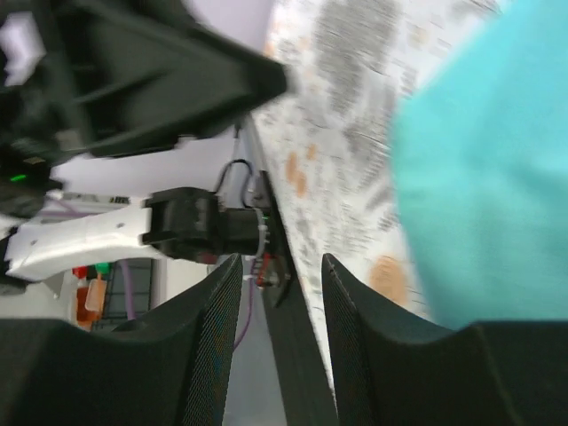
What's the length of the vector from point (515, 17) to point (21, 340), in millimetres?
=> 199 mm
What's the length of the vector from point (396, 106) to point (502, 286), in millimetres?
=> 133 mm
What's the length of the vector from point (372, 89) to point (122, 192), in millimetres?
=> 617 mm
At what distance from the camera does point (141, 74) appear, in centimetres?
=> 14.8 cm
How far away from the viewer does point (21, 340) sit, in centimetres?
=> 3.3 cm
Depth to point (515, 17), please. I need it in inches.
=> 5.9 in
